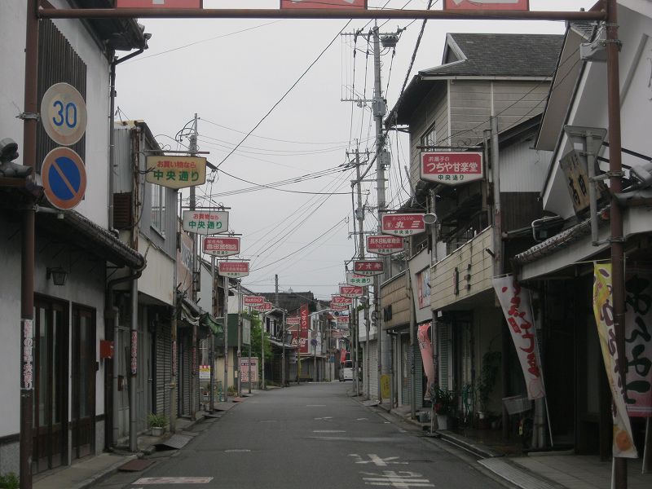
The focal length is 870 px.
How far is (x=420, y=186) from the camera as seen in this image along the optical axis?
88.7 ft

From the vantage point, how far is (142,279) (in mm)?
19875

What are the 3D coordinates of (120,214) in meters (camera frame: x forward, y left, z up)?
(19.03, 4.48, 0.65)

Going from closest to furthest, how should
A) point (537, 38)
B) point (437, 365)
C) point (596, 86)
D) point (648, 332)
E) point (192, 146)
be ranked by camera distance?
1. point (648, 332)
2. point (596, 86)
3. point (437, 365)
4. point (537, 38)
5. point (192, 146)

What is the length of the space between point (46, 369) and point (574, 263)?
8709 millimetres

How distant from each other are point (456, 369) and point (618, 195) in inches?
768

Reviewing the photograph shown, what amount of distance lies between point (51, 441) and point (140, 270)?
470 cm

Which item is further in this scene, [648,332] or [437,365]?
[437,365]

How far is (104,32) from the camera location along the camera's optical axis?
60.8ft

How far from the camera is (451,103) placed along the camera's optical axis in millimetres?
27219

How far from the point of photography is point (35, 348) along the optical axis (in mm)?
13445

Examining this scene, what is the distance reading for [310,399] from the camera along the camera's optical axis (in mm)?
46812

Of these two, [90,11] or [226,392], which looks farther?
[226,392]

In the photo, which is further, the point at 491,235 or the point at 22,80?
the point at 491,235

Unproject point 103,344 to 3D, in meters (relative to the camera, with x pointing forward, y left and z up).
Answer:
(17.81, 4.54, -2.03)

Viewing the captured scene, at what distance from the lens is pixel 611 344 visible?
9.85m

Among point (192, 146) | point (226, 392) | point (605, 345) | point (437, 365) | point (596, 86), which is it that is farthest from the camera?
point (226, 392)

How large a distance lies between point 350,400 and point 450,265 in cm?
2435

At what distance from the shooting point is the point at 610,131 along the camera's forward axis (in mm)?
10102

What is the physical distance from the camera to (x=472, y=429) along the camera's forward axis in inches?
939

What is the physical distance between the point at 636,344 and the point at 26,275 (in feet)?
25.9

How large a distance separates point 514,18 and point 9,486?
27.3 feet

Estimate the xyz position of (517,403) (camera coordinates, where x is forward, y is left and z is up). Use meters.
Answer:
(18.20, -3.98, -3.30)
